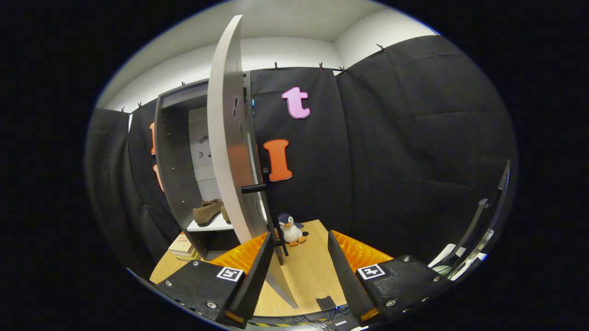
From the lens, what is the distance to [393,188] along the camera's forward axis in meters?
0.807

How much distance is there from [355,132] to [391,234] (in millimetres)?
860

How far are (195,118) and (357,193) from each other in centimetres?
117.0

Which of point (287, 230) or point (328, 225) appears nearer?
point (287, 230)

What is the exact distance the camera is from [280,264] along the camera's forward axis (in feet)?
1.923

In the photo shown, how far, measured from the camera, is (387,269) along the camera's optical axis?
6.1 cm

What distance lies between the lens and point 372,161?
3.052 feet

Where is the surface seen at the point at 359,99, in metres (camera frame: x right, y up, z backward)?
(0.418, 0.566, -0.870)

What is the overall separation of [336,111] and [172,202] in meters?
1.098

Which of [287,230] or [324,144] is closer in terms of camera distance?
[287,230]

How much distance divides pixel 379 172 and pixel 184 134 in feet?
3.853

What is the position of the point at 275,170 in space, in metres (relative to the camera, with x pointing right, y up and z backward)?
(-0.147, 0.006, -0.969)

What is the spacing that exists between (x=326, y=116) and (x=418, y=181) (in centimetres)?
75.1

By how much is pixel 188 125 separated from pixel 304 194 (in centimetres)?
87.7

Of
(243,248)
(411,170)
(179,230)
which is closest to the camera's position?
(243,248)

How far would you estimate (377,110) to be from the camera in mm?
821

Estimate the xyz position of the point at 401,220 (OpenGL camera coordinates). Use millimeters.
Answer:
(664, -367, -761)

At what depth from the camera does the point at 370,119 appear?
34.52 inches

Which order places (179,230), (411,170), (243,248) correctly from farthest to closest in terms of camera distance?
(179,230)
(411,170)
(243,248)

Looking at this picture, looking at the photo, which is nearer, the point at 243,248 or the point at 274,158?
the point at 243,248

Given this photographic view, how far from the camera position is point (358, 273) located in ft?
0.220

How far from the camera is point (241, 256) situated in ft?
0.318

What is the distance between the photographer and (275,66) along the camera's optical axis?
822mm
